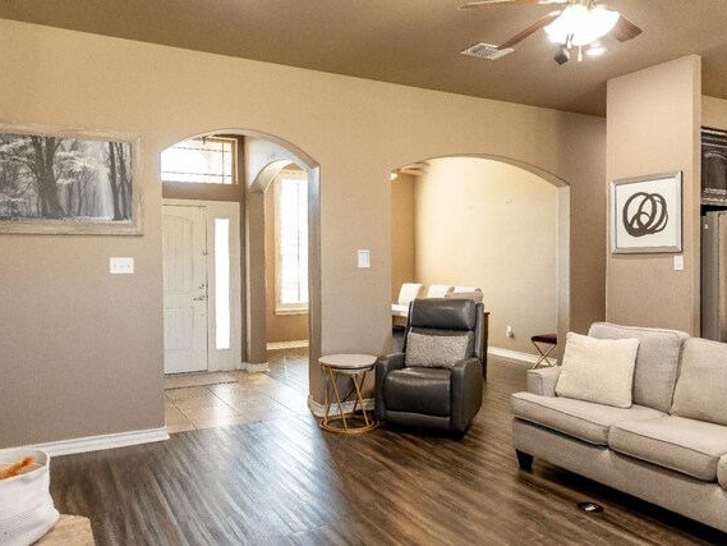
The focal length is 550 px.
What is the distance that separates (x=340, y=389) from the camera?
4902 mm

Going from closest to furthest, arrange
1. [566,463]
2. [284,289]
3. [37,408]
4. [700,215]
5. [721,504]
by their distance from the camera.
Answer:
[721,504] < [566,463] < [37,408] < [700,215] < [284,289]

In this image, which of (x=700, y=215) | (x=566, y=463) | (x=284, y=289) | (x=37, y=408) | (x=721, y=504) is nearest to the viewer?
(x=721, y=504)

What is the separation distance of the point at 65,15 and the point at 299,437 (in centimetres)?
338

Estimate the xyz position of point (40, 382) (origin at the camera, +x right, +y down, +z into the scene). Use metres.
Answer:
(-2.24, 0.76, 3.84)

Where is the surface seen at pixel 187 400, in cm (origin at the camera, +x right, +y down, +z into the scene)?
(-173, 125, 543)

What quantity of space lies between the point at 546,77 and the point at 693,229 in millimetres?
1786

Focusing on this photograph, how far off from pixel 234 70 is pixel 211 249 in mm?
2694

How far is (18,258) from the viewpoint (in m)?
3.79

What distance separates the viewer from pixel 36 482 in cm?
113

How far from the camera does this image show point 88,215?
3.97m

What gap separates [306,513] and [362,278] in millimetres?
2454

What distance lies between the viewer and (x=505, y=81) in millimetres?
5047

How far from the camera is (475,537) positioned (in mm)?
2687

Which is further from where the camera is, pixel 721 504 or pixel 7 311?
pixel 7 311

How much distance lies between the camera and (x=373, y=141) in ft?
16.7

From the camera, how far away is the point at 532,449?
349 cm

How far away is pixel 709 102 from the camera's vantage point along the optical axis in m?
5.65

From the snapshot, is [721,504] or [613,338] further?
[613,338]

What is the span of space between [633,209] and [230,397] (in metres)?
4.18

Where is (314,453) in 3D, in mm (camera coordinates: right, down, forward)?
(-343, 1274, 3921)

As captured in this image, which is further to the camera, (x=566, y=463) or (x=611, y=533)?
(x=566, y=463)

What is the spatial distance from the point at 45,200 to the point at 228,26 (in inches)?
68.9
